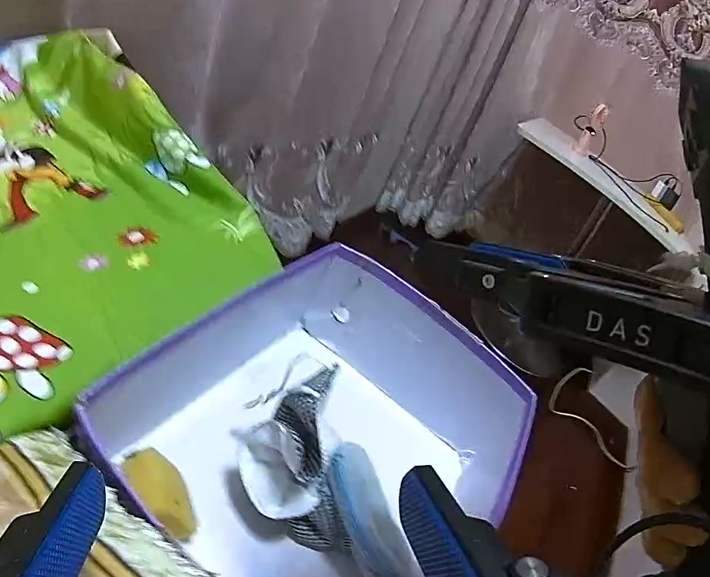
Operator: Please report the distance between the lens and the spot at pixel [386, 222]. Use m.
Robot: approx. 1.994 m
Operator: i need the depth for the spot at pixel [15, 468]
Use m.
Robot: approx. 0.159 m
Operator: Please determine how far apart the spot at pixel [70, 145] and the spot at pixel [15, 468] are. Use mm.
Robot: approx. 403 mm
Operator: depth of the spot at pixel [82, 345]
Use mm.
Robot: approx. 262 mm
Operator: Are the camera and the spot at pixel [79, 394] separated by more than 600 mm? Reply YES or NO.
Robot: NO
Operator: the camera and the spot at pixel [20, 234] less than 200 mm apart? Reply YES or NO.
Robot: NO
